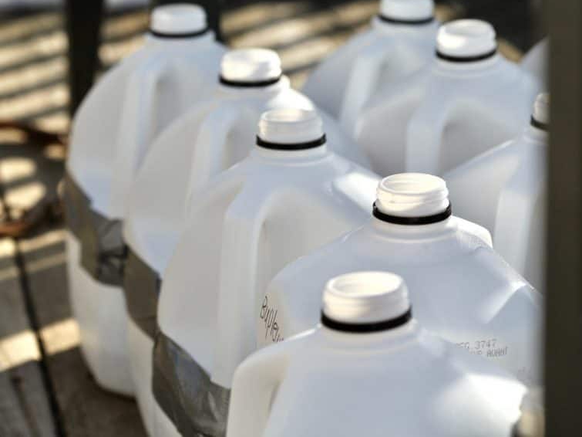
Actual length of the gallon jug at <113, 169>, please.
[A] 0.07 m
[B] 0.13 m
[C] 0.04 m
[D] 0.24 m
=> D
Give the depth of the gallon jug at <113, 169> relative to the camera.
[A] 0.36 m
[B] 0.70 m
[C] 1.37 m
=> C
